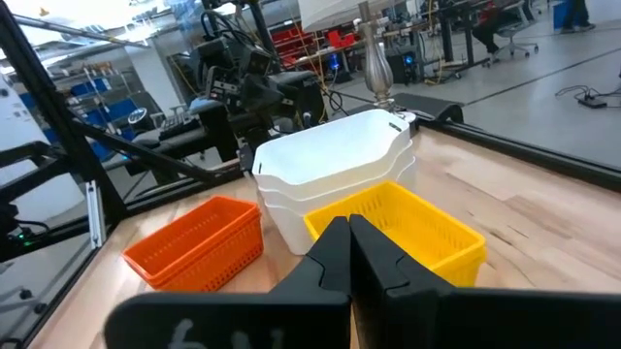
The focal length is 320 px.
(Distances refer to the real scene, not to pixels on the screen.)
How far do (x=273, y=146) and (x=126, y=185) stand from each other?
595 mm

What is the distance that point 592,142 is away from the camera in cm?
209.6

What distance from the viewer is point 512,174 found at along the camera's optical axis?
1.446 feet

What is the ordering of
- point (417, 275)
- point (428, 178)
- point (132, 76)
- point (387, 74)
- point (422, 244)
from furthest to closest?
point (132, 76)
point (387, 74)
point (428, 178)
point (422, 244)
point (417, 275)

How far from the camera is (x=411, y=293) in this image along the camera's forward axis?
0.189ft

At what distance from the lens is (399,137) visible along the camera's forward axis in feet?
1.180

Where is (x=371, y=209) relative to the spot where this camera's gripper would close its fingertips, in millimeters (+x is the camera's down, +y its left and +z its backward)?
(20, -60, -266)

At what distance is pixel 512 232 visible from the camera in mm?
342

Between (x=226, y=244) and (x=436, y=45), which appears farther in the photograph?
(x=436, y=45)

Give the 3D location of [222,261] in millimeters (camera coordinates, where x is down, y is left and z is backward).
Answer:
(103, 109, -390)

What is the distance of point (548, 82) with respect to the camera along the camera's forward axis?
10.961ft

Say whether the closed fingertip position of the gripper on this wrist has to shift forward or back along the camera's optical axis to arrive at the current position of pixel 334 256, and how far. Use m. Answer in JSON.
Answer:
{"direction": "back", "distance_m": 0.035}

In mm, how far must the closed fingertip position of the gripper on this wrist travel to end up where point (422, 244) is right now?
259

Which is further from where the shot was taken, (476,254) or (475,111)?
(475,111)

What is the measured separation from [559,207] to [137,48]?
4396 millimetres

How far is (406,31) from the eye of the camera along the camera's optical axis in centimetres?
449.5

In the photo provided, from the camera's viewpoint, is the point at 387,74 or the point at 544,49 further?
the point at 544,49

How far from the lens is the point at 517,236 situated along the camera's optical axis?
0.336 m

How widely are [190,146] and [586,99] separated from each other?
327.5cm

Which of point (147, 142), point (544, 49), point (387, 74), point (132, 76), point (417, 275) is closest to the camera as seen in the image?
point (417, 275)

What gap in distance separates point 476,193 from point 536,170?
9.6cm

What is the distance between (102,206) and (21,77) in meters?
0.288

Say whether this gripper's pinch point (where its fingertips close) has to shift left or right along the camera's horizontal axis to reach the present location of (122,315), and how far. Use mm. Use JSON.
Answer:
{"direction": "left", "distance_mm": 31}

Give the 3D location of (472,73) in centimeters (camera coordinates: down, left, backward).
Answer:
(-148.2, -228.2, -448.5)

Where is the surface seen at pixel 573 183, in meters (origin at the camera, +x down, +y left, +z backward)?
(0.008, -0.325, -0.389)

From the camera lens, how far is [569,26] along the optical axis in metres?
4.755

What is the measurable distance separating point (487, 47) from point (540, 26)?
3.064 feet
